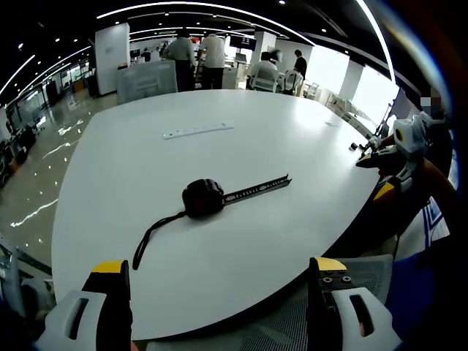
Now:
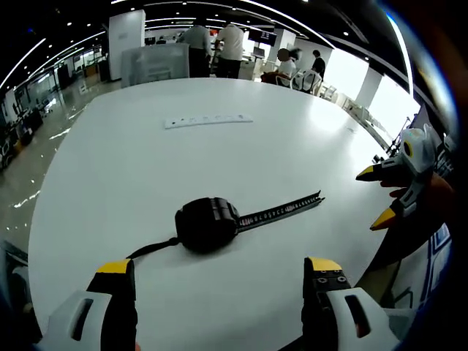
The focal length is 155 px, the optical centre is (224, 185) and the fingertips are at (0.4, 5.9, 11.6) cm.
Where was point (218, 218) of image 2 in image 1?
[209, 189]
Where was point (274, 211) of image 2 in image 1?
[250, 190]
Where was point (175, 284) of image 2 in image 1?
[184, 243]
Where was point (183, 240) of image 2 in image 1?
[187, 212]
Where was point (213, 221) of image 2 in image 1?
[208, 191]
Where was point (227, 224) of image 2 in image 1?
[215, 194]
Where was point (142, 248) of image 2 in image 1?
[158, 221]
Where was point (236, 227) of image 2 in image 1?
[222, 198]
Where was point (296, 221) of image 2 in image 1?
[269, 198]
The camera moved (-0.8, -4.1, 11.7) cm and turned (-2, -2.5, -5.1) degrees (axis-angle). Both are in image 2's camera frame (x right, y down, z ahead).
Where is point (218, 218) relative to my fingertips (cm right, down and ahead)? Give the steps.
In image 1: (209, 189)
Lens distortion: small
Without the rotation = (209, 189) rotated by (2, 2.5, 5.1) degrees = (216, 183)
Disparity in y = 183 - 218 = -35 px
Pixels from centre = 183 - 185 = -2 px
Depth = (focal length × move down - pixels from centre × move ahead) / disparity = (155 × (-4.1) - (-2) × 11.7) / (-35) = (-635.5 - (-23.4)) / (-35) = -612.1 / (-35) = 17.5 cm
Right of the camera = (x - centre x) × depth / focal length = (218 - 224) × 17.5 / 155 = -0.7 cm
Down from the camera = (y - centre y) × depth / focal length = (218 - 185) × 17.5 / 155 = 3.7 cm
Offset = (right, down, depth) - fingertips = (-0.7, 3.7, 17.5) - (0.4, 5.9, 11.6) = (-1.1, -2.2, 5.9) cm
Between the fingers? no
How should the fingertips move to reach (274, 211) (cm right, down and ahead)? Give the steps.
In image 1: (250, 190)
Lens distortion: small
Without the rotation = (250, 190) rotated by (2, 2.5, 5.1) degrees = (257, 187)
Disparity in y = 187 - 211 = -24 px
Pixels from centre = 187 - 185 = 2 px
Depth = (focal length × move down - pixels from centre × move ahead) / disparity = (155 × (-4.1) - 2 × 11.7) / (-24) = (-635.5 - 23.4) / (-24) = -658.9 / (-24) = 27.5 cm
Right of the camera ≈ 9.3 cm
Down from the camera ≈ 4.9 cm
Offset = (right, down, depth) - fingertips = (9.3, 4.9, 27.5) - (0.4, 5.9, 11.6) = (8.9, -1.0, 15.9) cm
Between the fingers? no
